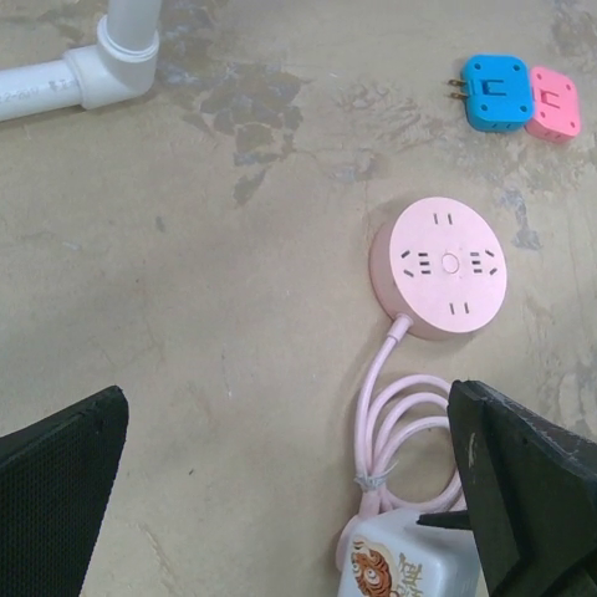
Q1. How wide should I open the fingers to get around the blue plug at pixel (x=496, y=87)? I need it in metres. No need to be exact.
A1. ~0.06 m

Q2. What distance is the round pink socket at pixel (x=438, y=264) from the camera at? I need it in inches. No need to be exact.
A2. ~15 in

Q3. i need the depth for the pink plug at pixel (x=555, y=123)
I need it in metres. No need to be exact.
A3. ~0.48 m

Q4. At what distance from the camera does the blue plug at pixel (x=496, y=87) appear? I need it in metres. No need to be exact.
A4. ~0.45 m

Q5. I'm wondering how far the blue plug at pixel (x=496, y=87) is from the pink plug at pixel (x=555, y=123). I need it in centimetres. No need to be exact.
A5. ~7 cm

